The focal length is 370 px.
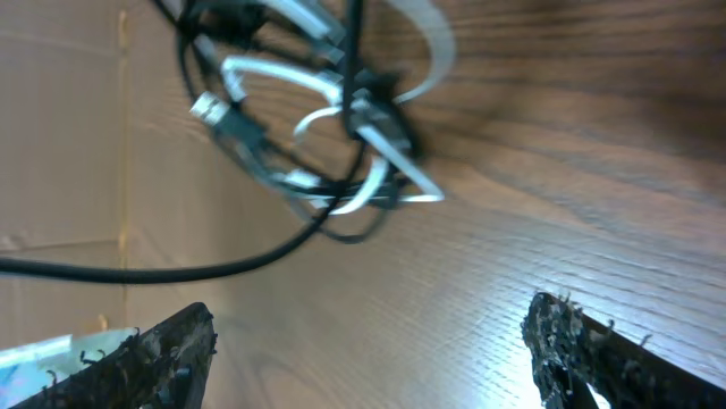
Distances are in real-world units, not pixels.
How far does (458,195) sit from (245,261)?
262mm

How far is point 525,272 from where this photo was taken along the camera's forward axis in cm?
17.3

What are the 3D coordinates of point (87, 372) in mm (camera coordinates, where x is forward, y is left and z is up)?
(60, 45, -28)

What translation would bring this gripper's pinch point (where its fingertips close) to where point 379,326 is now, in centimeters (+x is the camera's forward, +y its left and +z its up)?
(15.0, -1.3, -4.7)

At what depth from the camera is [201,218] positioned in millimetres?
471

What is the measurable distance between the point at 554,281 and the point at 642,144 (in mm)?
66

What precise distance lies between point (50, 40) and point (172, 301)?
0.525m

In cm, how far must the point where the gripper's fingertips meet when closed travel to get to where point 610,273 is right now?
11.5

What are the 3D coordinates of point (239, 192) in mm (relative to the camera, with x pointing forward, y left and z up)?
(385, 125, 11)

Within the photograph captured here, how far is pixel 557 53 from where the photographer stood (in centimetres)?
15.8

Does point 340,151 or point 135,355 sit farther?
point 340,151

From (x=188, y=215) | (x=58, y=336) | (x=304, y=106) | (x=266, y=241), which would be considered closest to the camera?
(x=304, y=106)

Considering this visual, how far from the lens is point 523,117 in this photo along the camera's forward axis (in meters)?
0.170

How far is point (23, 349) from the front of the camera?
28.60 inches

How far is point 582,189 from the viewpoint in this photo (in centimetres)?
15.3

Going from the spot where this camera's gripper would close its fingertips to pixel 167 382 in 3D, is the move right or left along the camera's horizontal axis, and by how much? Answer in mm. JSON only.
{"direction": "left", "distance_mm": 41}

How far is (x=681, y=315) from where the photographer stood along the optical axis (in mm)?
132

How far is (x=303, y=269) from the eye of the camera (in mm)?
307

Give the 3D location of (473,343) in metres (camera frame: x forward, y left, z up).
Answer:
(0.195, -0.061, -0.075)

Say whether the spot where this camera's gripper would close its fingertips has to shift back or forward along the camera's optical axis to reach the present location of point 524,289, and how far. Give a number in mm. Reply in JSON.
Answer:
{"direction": "forward", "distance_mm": 79}

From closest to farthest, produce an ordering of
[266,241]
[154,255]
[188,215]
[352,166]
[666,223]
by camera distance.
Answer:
[666,223]
[352,166]
[266,241]
[188,215]
[154,255]

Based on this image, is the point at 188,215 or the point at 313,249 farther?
the point at 188,215

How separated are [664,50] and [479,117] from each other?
74 millimetres

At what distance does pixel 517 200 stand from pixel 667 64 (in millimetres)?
74

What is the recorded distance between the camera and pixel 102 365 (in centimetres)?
6.2

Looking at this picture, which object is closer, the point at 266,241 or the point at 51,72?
the point at 266,241

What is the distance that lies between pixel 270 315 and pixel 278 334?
0.066 ft
